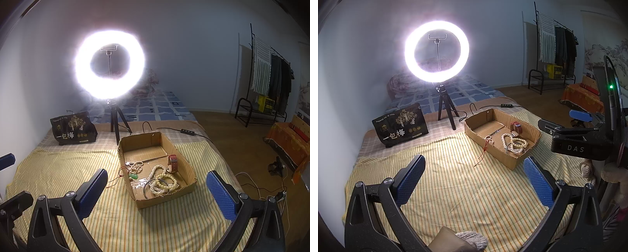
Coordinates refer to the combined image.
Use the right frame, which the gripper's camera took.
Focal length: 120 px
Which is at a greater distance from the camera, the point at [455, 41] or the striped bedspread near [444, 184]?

Farther: the point at [455, 41]

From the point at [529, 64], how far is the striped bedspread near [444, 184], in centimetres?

Close to 249.1 cm.

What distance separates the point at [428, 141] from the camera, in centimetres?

Depth: 47.6 cm.

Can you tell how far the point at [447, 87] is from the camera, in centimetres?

116.6 cm from the camera.

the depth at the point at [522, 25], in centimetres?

I'd say 153.1 cm.

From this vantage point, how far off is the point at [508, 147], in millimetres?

About 407 mm from the camera.

